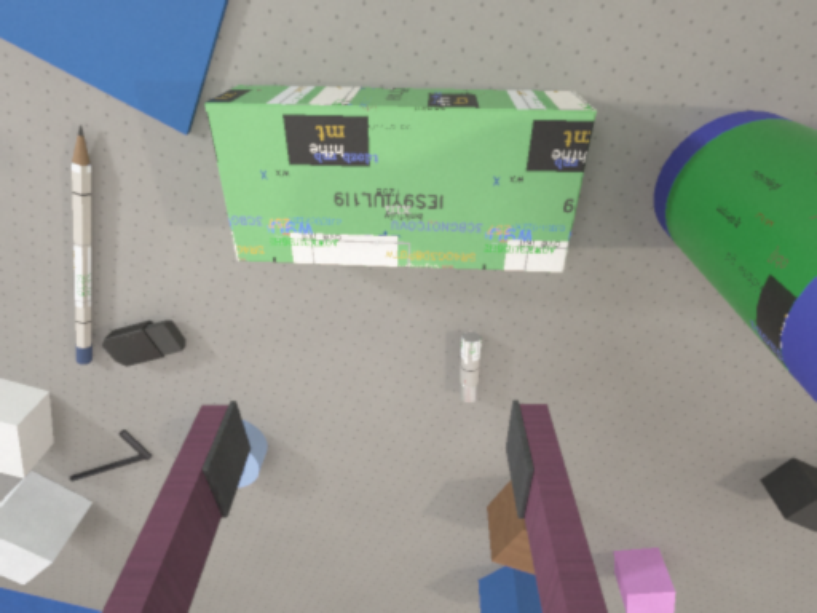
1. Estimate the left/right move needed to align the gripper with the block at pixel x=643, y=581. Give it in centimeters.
Right: 17.4 cm.
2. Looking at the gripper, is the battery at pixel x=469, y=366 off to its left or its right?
Right.
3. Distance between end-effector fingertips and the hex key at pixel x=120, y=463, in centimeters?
33.2 cm.
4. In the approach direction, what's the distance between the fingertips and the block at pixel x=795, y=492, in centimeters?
12.0 cm.
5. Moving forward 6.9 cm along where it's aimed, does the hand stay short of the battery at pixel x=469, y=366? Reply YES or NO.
YES.
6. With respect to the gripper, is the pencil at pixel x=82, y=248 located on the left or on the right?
Left.
